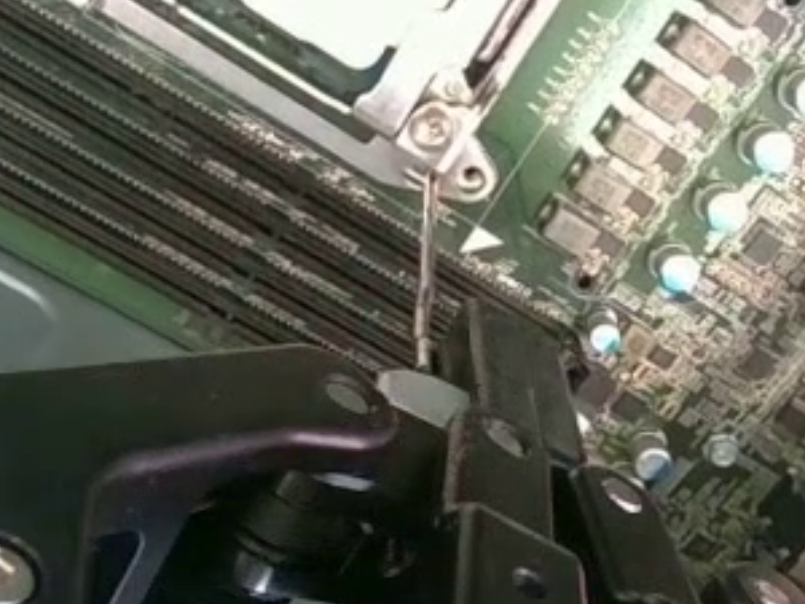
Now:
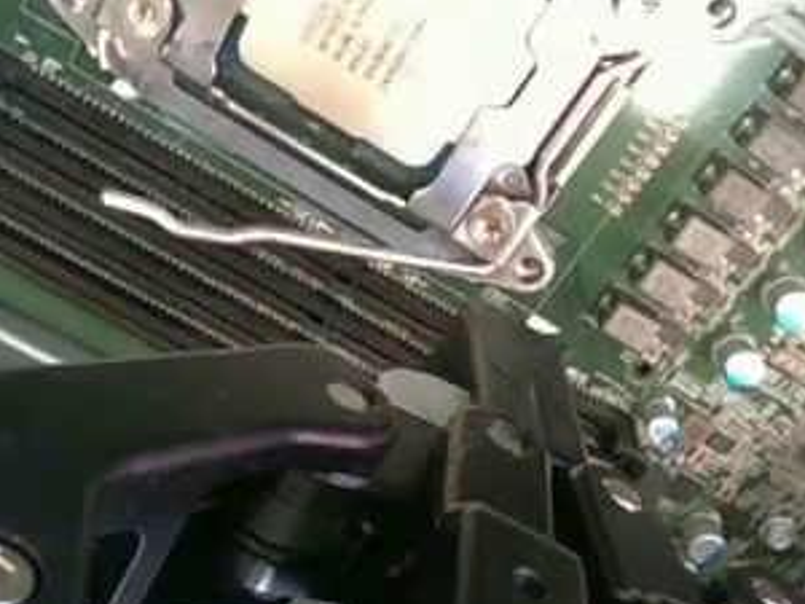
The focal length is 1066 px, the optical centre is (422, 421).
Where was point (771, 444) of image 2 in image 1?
[711, 357]
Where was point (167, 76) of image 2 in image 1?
out of view
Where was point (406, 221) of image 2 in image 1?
[351, 130]
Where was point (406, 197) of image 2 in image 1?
[350, 103]
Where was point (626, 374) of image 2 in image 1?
[568, 287]
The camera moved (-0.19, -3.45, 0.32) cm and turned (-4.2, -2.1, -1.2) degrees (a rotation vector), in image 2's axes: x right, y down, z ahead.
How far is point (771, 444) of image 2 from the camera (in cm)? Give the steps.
Match in image 1: (711, 357)
Lens distortion: small
Without the rotation = (711, 357) rotated by (4.2, 2.1, 1.2) degrees = (758, 284)
Parallax in y = 284 - 444 = -160 px
Pixels from centre = 284 - 421 = -137 px
Depth = (focal length * move down - pixels from centre * move ahead) / parallax = (1066 * (-3.45) - (-137) * 0.32) / (-160) = (-3677.7 - (-43.84)) / (-160) = -3633.86 / (-160) = 22.7 cm
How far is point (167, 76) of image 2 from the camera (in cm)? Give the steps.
Match in image 1: out of view, so can't triangulate
Depth: about 18.5 cm
